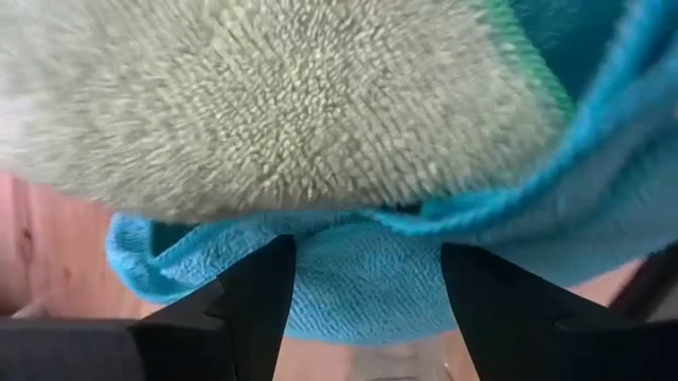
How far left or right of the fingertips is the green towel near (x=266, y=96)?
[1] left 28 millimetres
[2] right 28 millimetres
1
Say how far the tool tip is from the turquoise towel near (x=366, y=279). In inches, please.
0.4 inches
